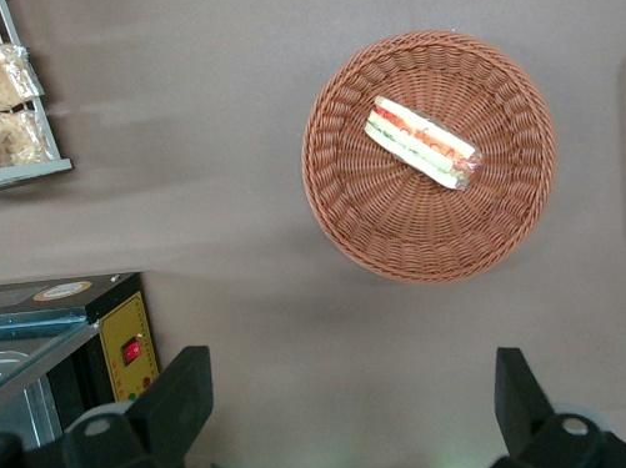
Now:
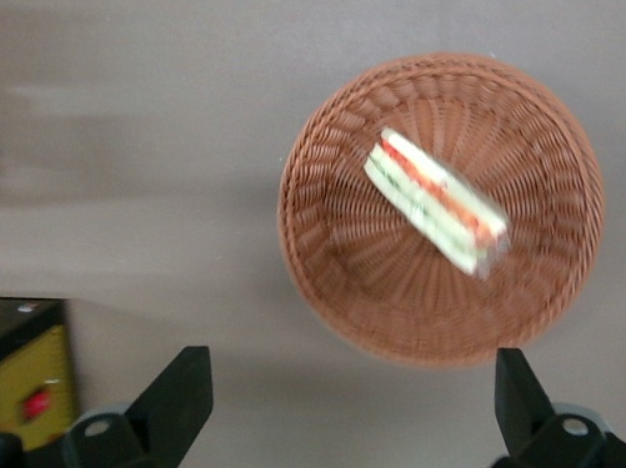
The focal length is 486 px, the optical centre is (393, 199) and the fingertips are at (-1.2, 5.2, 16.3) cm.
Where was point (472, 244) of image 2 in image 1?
[452, 167]
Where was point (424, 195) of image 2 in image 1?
[412, 139]
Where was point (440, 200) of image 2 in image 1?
[424, 140]
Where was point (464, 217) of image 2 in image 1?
[443, 149]
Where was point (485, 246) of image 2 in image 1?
[462, 167]
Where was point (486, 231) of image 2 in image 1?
[461, 156]
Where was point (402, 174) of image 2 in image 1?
[394, 127]
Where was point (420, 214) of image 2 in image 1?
[411, 153]
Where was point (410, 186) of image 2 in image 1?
[400, 135]
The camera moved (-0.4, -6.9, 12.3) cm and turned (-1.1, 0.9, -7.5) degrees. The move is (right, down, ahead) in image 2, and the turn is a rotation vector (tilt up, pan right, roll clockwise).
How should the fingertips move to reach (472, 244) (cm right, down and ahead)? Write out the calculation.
Same point in image 1: (452, 167)
Lens distortion: small
Corrected for the turn = (452, 167) rotated by (1.1, -0.9, 7.5) degrees = (449, 165)
Shift in y = 165 - 244 = -79 px
Pixels from centre = 165 - 199 = -34 px
Depth = (focal length · move down - pixels from centre · move ahead) / shift = (486 · (-6.9) - (-34) · 12.3) / (-79) = (-3353.4 - (-418.2)) / (-79) = -2935.2 / (-79) = 37.2 cm
Right of the camera = (x - centre x) · depth / focal length = (472 - 393) · 37.2 / 486 = 6.0 cm
Down from the camera = (y - centre y) · depth / focal length = (244 - 199) · 37.2 / 486 = 3.4 cm
Offset = (right, down, depth) - fingertips = (6.0, 3.4, 37.2) - (-1.2, 5.2, 16.3) = (7.2, -1.8, 20.9) cm
If I closed now, would that point be between the fingertips? no
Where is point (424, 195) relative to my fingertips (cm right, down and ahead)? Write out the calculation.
Same point in image 1: (412, 139)
Lens distortion: small
Corrected for the turn = (412, 139) rotated by (1.1, -0.9, 7.5) degrees = (413, 132)
Shift in y = 132 - 195 = -63 px
Pixels from centre = 132 - 199 = -67 px
Depth = (focal length · move down - pixels from centre · move ahead) / shift = (486 · (-6.9) - (-67) · 12.3) / (-63) = (-3353.4 - (-824.1)) / (-63) = -2529.3 / (-63) = 40.1 cm
Right of the camera = (x - centre x) · depth / focal length = (424 - 393) · 40.1 / 486 = 2.6 cm
Down from the camera = (y - centre y) · depth / focal length = (195 - 199) · 40.1 / 486 = -0.3 cm
Offset = (right, down, depth) - fingertips = (2.6, -0.3, 40.1) - (-1.2, 5.2, 16.3) = (3.8, -5.5, 23.8) cm
If I closed now, would that point be between the fingertips? no
